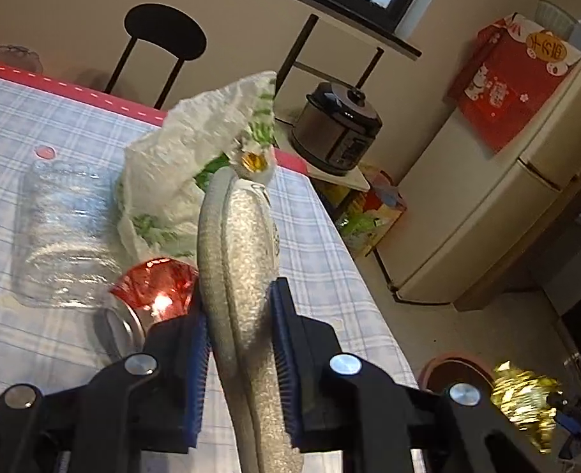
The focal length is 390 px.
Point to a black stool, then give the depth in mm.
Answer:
(163, 41), 912 mm

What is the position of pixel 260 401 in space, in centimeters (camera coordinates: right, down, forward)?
(-0.8, 4.9, 10.9)

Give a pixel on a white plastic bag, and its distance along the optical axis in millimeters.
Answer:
(189, 169), 324 millimeters

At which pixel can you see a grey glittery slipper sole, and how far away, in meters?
(243, 296), 0.112 meters

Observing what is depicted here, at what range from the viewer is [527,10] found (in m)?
1.454

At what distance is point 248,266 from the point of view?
0.384 feet

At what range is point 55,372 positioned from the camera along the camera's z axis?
0.259 meters

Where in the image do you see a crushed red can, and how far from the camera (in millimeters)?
(154, 296), 301 millimeters

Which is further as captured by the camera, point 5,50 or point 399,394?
point 5,50

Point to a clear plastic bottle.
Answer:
(61, 232)

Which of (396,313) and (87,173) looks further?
(396,313)

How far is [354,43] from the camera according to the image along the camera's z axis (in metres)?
1.433

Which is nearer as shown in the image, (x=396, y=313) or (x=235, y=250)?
(x=235, y=250)

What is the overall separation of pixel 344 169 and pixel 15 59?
4.005ft

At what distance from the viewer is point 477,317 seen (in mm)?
2129

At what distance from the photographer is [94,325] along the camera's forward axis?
1.003 ft

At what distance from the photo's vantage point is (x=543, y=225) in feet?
5.494

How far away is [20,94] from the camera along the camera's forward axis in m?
0.436

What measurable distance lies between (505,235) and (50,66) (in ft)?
6.699

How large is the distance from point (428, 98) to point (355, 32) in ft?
1.816

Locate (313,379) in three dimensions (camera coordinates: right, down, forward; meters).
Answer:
(0.005, 0.030, 0.079)

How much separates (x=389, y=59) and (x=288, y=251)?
1.357m
